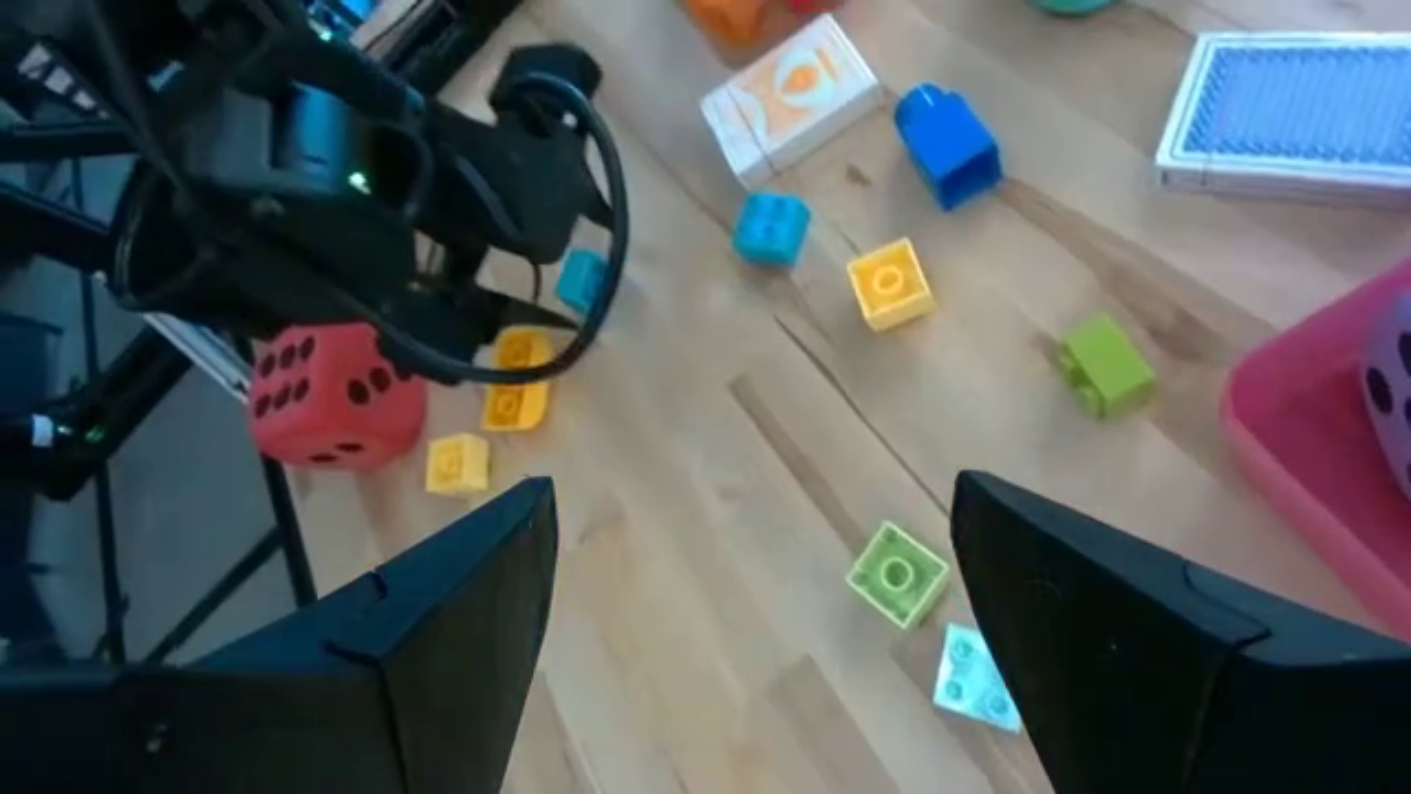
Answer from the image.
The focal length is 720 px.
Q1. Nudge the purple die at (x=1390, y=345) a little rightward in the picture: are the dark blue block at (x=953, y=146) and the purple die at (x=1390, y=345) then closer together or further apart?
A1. further apart

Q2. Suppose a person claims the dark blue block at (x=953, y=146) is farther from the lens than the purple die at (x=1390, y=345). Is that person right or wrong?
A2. right

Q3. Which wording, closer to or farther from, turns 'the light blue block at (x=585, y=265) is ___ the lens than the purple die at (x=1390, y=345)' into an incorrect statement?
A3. closer to

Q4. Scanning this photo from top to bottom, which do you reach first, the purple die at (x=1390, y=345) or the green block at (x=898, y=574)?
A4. the purple die

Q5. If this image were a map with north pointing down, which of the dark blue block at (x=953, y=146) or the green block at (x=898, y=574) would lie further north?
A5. the green block

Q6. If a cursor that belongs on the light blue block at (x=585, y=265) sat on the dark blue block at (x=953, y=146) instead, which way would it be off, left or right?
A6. right

